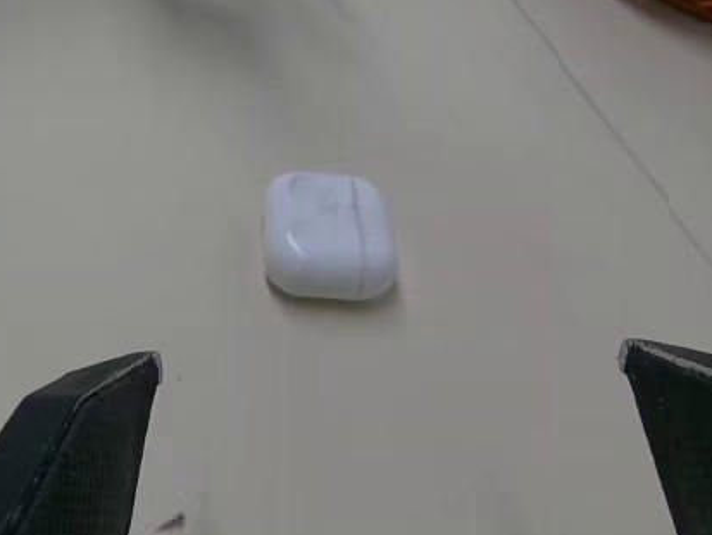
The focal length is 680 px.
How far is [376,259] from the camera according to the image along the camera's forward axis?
21.3cm

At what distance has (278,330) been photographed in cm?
20.9

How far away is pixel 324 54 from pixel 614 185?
0.150m

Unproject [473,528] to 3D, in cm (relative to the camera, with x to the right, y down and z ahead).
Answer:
(3.1, 6.9, 17.5)

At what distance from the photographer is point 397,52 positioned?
0.349 m

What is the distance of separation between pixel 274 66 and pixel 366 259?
143 mm

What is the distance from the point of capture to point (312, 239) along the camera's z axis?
0.212 meters

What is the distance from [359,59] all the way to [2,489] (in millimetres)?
302

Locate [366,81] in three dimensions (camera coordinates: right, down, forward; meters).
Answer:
(0.005, -0.087, 0.323)

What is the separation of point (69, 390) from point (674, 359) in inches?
3.08

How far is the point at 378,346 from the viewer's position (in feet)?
0.699

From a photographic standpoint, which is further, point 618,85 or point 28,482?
point 618,85

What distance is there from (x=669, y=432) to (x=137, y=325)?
153mm

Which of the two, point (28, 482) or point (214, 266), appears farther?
point (214, 266)

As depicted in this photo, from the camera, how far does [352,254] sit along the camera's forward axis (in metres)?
0.212

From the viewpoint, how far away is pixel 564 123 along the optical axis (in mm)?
337

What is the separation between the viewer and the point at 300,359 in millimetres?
203

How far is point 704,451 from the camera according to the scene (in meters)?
0.083

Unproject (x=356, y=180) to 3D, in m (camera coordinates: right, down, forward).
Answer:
(0.000, -0.030, 0.235)

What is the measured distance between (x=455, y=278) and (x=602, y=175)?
11.5cm

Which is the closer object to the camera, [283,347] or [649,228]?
[283,347]

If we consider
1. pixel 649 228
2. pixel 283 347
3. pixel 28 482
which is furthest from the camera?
pixel 649 228

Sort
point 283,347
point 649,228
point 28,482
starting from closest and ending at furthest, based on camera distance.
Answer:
point 28,482 → point 283,347 → point 649,228
